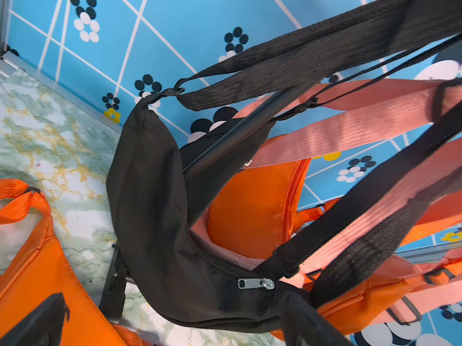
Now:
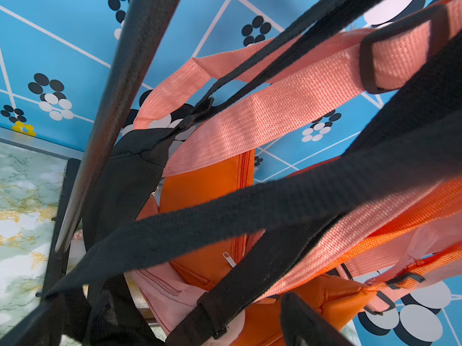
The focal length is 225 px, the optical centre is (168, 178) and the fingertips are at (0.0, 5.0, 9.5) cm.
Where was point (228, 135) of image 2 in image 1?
[315, 140]
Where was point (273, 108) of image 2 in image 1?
[359, 124]
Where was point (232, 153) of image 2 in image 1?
[316, 153]
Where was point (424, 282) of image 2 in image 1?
[454, 278]
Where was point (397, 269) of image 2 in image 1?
[434, 263]
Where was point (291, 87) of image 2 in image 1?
[379, 110]
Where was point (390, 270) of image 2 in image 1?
[429, 264]
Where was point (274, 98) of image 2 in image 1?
[363, 116]
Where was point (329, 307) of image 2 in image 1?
[372, 294]
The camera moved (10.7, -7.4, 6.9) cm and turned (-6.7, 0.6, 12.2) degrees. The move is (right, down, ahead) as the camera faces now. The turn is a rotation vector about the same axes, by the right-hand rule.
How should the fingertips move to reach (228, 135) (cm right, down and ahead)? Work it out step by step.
Same point in image 1: (315, 140)
Lens distortion: small
With the camera's turn undone = (315, 140) rotated by (6.7, -0.6, -12.2) degrees = (302, 82)
Shift in x = 302 − 228 = 74 px
Pixels from centre = 302 − 168 = 134 px
Depth = (focal length × move right − pixels from centre × move ahead) / shift = (225 × 10.7 − 134 × 6.9) / 74 = (2407.5 − 924.6) / 74 = 1482.9 / 74 = 20.0 cm
Right of the camera ≈ 5.3 cm
Down from the camera ≈ -3.6 cm
From the fingertips = (right, down, depth) − fingertips = (5.3, -3.6, 20.0) − (0.0, 5.0, 9.5) = (5.3, -8.6, 10.5) cm
Is that point where the fingertips would close? no
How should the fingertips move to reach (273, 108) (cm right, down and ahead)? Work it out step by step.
Same point in image 1: (359, 124)
Lens distortion: small
With the camera's turn undone = (359, 124) rotated by (6.7, -0.6, -12.2) degrees = (345, 55)
Shift in x = 345 − 273 = 72 px
Pixels from centre = 345 − 168 = 177 px
Depth = (focal length × move right − pixels from centre × move ahead) / shift = (225 × 10.7 − 177 × 6.9) / 72 = (2407.5 − 1221.3) / 72 = 1186.2 / 72 = 16.5 cm
Right of the camera ≈ 7.7 cm
Down from the camera ≈ -4.8 cm
From the fingertips = (right, down, depth) − fingertips = (7.7, -4.8, 16.5) − (0.0, 5.0, 9.5) = (7.7, -9.8, 7.0) cm
Is that point where the fingertips would close? no
